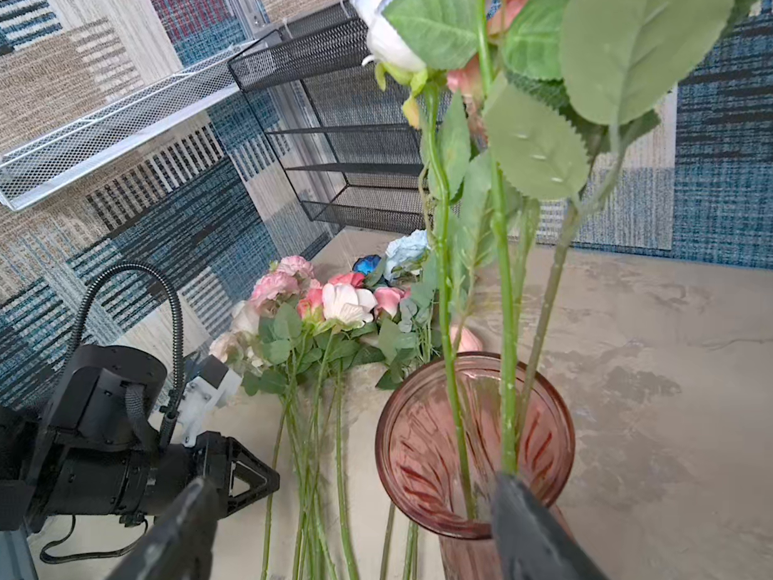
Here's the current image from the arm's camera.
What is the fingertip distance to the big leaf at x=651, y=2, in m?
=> about 0.161 m
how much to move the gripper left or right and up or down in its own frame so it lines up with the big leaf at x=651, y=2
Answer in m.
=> right 0.091 m; up 0.098 m
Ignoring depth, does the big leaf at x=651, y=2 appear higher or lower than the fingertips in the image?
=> higher
